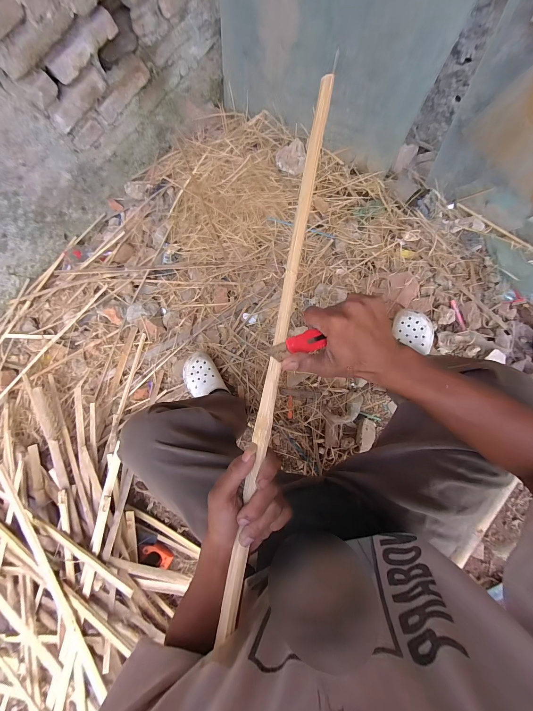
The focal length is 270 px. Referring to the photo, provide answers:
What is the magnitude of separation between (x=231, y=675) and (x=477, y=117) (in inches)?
45.41

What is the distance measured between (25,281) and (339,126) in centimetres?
121.0

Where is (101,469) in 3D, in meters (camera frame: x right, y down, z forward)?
(-0.499, 0.345, 0.802)

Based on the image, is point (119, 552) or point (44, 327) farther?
point (44, 327)

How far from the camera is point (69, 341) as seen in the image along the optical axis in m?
0.92

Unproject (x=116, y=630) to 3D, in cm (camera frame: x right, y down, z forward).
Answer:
(-38.0, 69.3, 67.1)

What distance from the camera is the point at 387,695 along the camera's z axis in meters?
0.19

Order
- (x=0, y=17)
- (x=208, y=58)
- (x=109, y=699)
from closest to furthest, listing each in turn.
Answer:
1. (x=109, y=699)
2. (x=0, y=17)
3. (x=208, y=58)

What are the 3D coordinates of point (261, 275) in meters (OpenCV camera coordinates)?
(-0.017, -0.276, 0.911)

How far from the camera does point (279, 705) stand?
0.20 meters

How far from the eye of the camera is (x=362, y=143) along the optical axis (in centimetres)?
81.6

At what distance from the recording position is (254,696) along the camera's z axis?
214 mm

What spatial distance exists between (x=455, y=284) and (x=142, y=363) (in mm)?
1011

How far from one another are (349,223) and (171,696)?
1034mm

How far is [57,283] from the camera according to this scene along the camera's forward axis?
999 millimetres

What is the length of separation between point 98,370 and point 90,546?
0.50m

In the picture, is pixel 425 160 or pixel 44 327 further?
pixel 44 327

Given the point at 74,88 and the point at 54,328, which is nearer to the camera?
the point at 74,88

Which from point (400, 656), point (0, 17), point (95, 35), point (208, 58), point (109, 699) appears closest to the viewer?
point (400, 656)

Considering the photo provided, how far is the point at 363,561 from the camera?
34.7cm

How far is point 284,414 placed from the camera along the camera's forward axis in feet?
2.73

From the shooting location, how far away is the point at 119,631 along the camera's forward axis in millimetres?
674

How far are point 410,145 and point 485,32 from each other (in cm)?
26.5
